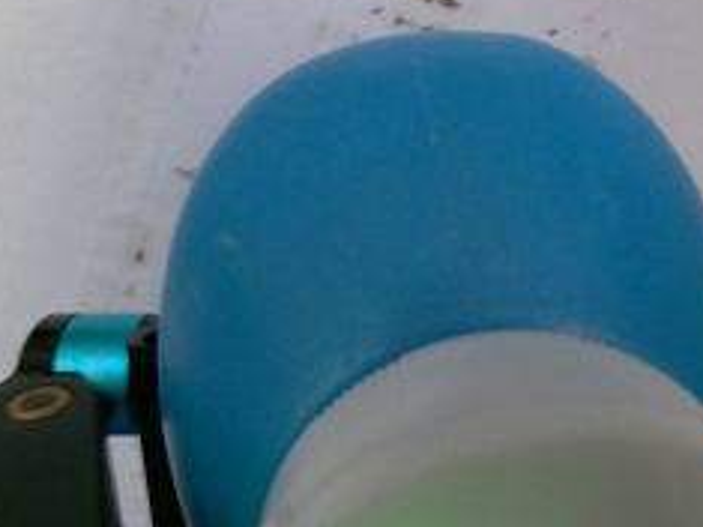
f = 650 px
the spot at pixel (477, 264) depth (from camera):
80 millimetres
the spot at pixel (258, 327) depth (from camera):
83 millimetres
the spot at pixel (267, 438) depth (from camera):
80 millimetres
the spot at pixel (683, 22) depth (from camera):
201 millimetres
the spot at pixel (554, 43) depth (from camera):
202 millimetres
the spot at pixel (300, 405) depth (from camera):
79 millimetres
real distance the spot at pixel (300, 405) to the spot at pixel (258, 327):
11 millimetres
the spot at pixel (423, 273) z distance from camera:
80 millimetres
